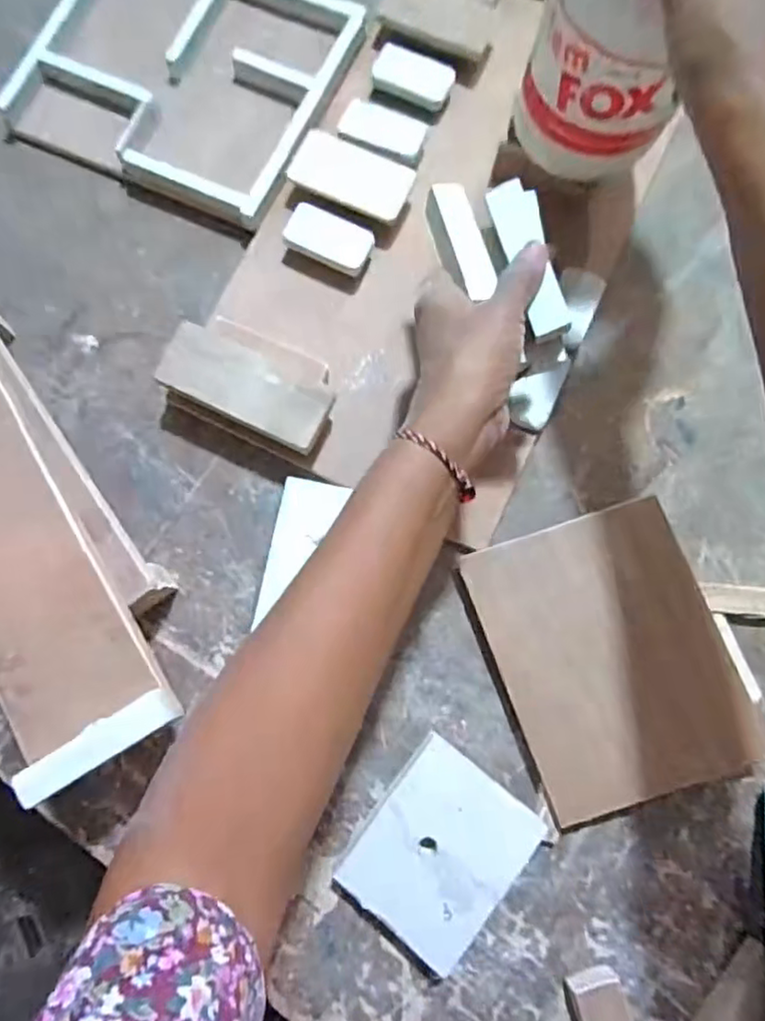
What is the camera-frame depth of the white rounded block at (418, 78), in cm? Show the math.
Opposite edges: (373, 62), (450, 94)
True size across the line of sight ~ 6.2 cm
Apparent size = sqrt((450 - 373)**2 + (94 - 62)**2) = 83 px
Focal length ~ 620 px
Depth = focal length * true size / apparent size = 620 * 6.2 / 83 = 46.3 cm
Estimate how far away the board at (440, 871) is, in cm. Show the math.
Opposite edges: (493, 779), (385, 929)
True size across the line of sight ~ 11.0 cm
Apparent size = sqrt((493 - 385)**2 + (929 - 779)**2) = 185 px
Depth = focal length * true size / apparent size = 620 * 11.0 / 185 = 36.9 cm
